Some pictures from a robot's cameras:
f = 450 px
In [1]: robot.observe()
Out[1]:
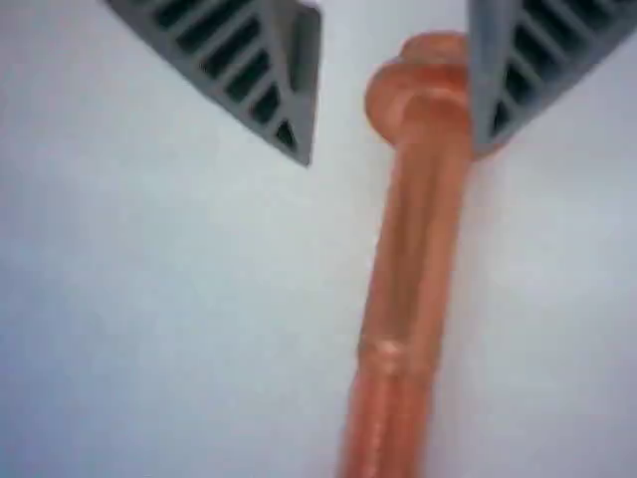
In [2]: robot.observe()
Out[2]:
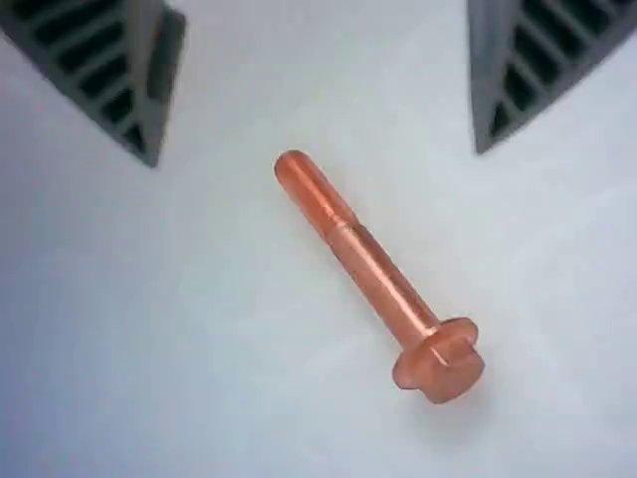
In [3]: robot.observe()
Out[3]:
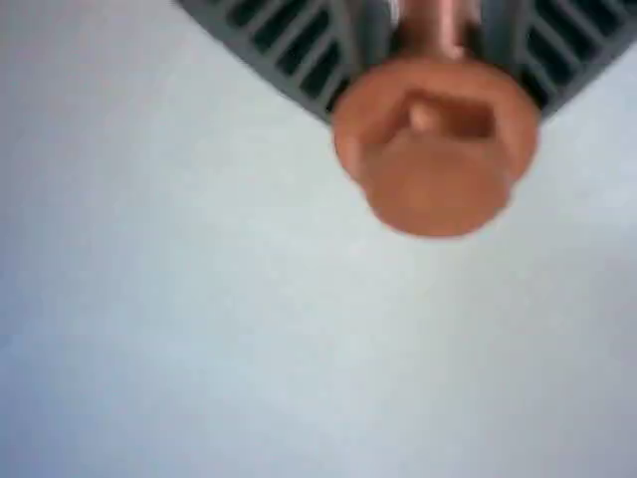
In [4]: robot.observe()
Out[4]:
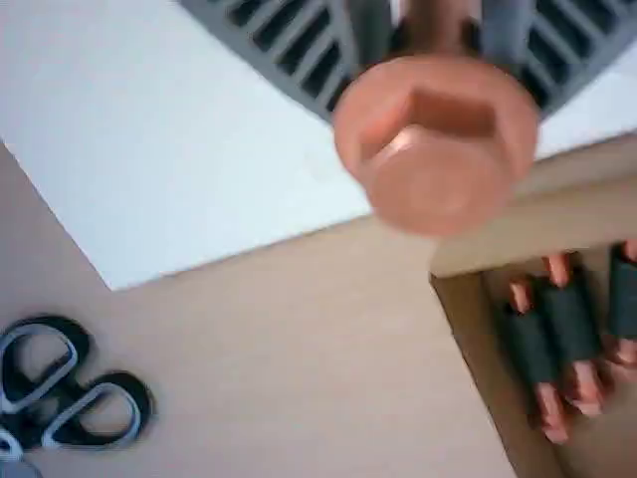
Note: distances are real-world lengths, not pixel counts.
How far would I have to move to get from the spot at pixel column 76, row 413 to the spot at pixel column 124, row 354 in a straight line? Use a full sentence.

Measured point to point, the spot at pixel column 76, row 413 and the spot at pixel column 124, row 354 are 1.5 inches apart.

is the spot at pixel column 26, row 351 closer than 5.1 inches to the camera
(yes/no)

No

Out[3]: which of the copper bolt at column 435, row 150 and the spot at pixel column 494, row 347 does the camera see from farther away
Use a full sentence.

Out of the copper bolt at column 435, row 150 and the spot at pixel column 494, row 347, the one further from the camera is the spot at pixel column 494, row 347.

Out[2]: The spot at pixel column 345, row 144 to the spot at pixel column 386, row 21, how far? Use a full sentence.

The straight-line distance between the spot at pixel column 345, row 144 and the spot at pixel column 386, row 21 is 2.1 inches.

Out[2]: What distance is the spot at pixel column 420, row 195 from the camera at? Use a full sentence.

The distance from the camera to the spot at pixel column 420, row 195 is 8.7 inches.

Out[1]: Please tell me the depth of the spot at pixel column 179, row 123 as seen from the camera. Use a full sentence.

The spot at pixel column 179, row 123 has a depth from the camera of 4.9 inches.

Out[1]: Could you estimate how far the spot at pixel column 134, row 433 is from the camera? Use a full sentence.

The spot at pixel column 134, row 433 has a depth from the camera of 7.0 inches.

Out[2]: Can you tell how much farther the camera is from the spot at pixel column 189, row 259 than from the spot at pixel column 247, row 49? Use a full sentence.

The front-to-back separation from the spot at pixel column 247, row 49 back to the spot at pixel column 189, row 259 is 1.2 inches.

